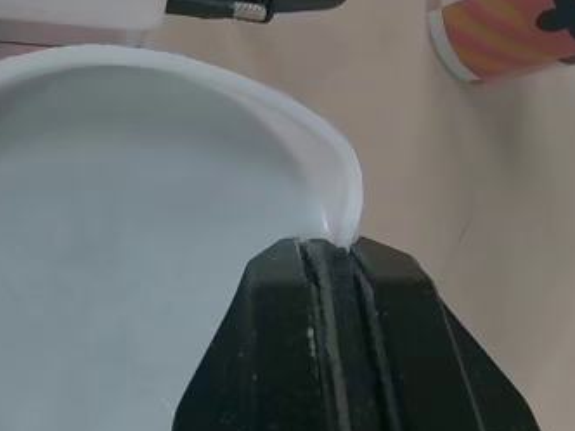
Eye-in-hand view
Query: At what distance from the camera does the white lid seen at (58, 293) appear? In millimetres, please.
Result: 97 mm
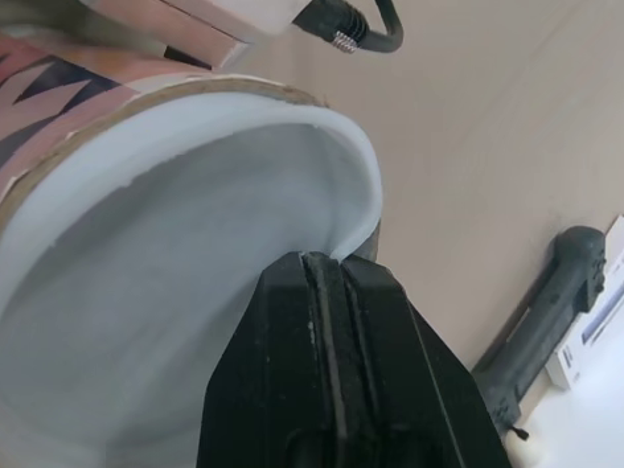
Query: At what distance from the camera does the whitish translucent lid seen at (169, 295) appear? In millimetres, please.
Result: 96 mm
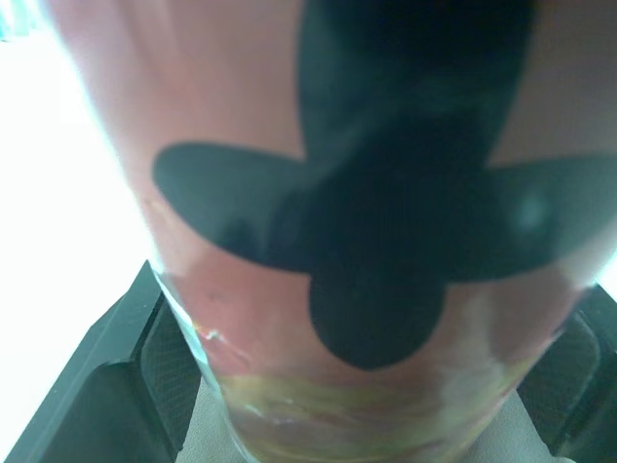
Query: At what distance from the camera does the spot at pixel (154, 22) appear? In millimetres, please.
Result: 47 mm
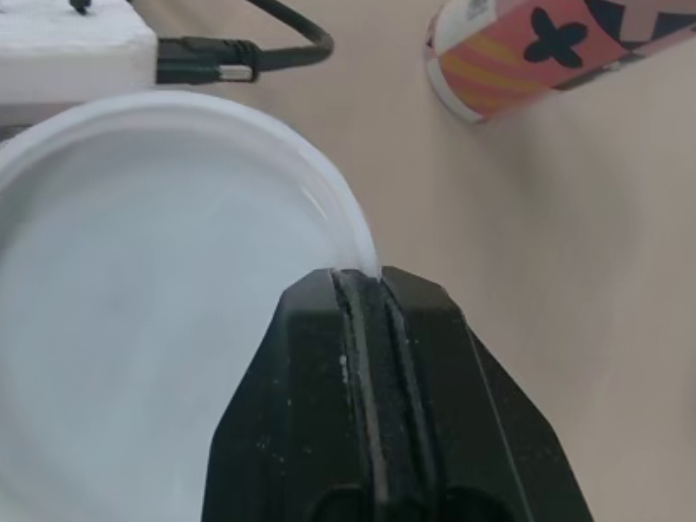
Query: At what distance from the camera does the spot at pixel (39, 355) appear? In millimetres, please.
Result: 96 mm
